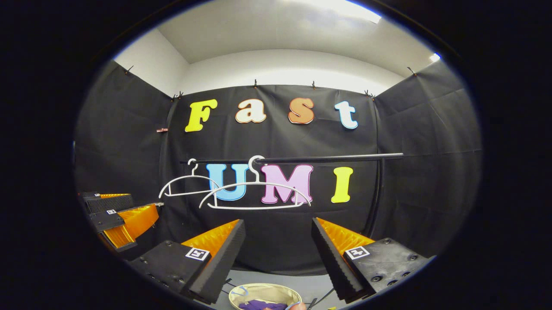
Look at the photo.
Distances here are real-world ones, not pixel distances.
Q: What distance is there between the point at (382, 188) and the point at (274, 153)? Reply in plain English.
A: Straight-line distance, the point at (382, 188) to the point at (274, 153): 73.8 centimetres.
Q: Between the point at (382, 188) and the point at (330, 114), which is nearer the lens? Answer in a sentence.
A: Of the point at (330, 114) and the point at (382, 188), the camera is closer to the point at (382, 188).
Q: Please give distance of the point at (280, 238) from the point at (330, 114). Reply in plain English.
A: Straight-line distance, the point at (280, 238) to the point at (330, 114): 113.5 centimetres.
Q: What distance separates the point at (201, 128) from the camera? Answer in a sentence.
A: The picture puts the point at (201, 128) at a depth of 93.9 centimetres.
